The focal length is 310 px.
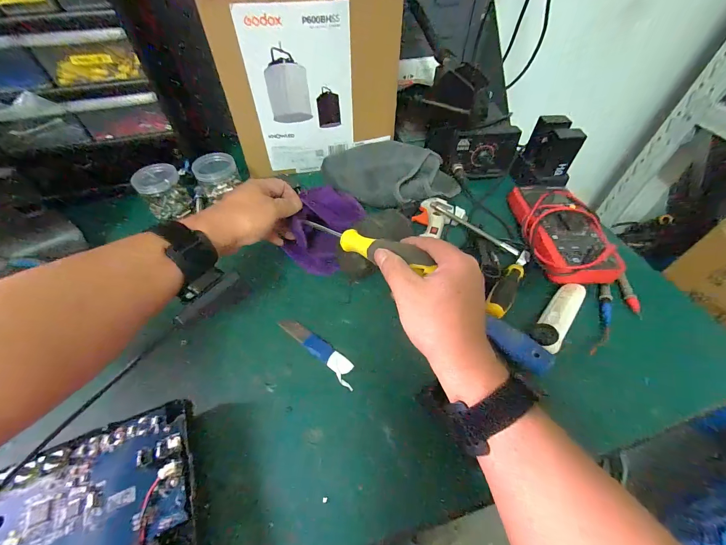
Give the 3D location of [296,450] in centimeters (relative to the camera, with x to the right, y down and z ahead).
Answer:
(-6.4, 17.0, 29.6)

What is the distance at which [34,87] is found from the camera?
1.320ft

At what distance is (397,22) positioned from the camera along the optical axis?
432 mm

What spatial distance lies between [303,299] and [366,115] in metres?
0.326

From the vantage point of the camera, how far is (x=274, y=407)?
32.0cm

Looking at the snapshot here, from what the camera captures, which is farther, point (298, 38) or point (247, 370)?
point (298, 38)

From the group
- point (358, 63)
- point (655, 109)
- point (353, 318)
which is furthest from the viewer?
point (655, 109)

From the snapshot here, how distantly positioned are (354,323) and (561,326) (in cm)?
23.5

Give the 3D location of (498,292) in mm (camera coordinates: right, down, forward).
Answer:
(169, 25, 385)

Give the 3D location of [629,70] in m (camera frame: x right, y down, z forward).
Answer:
(0.767, -0.583, 0.892)

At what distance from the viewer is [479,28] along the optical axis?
62.7 centimetres

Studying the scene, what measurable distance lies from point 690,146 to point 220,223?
1.763 meters

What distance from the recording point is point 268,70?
1.430 feet

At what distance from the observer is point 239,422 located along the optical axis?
31.0 centimetres

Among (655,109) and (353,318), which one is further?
(655,109)

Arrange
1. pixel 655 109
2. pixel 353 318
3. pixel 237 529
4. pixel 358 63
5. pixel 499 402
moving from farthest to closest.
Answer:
pixel 655 109 → pixel 358 63 → pixel 353 318 → pixel 237 529 → pixel 499 402

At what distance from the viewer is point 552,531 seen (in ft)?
0.580

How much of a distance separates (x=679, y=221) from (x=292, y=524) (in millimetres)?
1792

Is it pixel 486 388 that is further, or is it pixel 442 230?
pixel 442 230

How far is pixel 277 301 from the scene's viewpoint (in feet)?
1.305

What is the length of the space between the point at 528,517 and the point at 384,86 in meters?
0.541

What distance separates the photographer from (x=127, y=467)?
26.2 centimetres

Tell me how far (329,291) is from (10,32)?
0.482 meters
